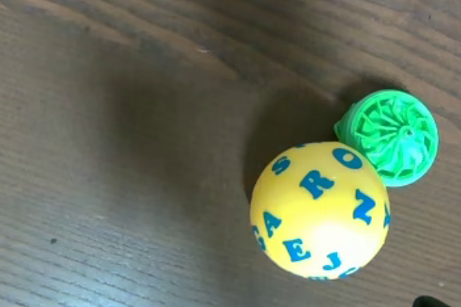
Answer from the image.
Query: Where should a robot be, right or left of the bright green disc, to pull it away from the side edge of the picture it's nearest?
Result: left
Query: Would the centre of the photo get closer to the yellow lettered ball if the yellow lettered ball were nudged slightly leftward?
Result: yes
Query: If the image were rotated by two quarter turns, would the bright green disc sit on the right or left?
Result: left
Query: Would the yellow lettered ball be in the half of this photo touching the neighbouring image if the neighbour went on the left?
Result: no
